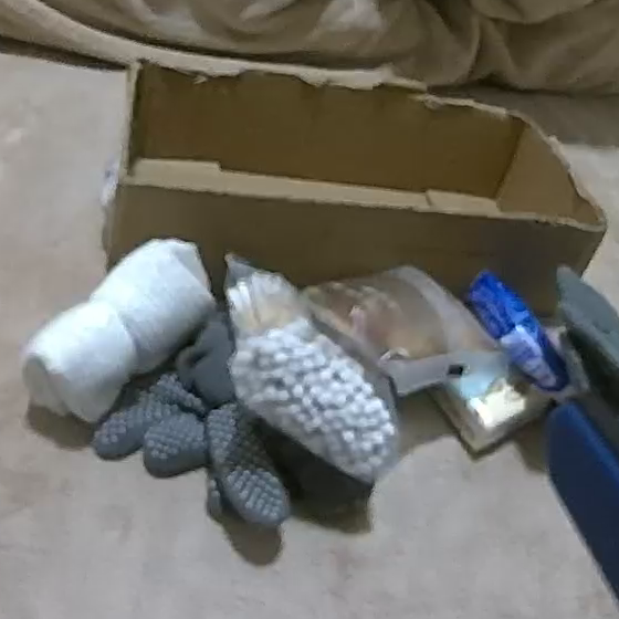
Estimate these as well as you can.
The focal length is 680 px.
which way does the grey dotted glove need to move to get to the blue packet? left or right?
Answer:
Right
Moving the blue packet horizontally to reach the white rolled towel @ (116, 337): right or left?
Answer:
Left
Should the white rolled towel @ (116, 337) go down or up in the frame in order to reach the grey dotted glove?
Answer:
Down
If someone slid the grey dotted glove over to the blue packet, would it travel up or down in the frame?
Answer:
Up
